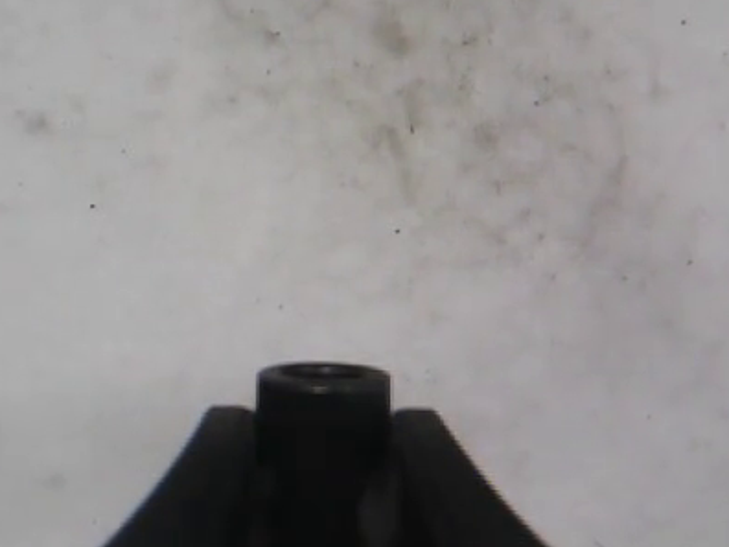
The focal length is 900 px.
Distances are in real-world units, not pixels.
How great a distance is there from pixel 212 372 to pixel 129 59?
114mm

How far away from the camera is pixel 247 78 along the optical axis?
1.061 feet

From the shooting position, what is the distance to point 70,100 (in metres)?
0.31

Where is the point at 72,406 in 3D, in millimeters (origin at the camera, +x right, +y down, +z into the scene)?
(-98, 44, 302)

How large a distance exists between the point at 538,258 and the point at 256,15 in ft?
0.46

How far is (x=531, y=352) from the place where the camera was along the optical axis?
33.9 cm

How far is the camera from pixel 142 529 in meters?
0.09

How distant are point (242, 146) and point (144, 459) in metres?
0.11

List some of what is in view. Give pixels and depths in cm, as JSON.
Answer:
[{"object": "black sleeve", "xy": [321, 514], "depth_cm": 10.8}]

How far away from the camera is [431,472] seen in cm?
9.9

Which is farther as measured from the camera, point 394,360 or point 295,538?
point 394,360

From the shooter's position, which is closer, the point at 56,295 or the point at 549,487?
the point at 56,295

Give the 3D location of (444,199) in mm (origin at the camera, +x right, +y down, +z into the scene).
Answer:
(30, -28, 336)

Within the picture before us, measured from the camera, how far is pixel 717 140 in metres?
0.36

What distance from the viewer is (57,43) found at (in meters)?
0.31

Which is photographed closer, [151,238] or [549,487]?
[151,238]

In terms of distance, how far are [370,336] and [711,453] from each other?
0.14 meters

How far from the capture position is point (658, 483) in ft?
1.13
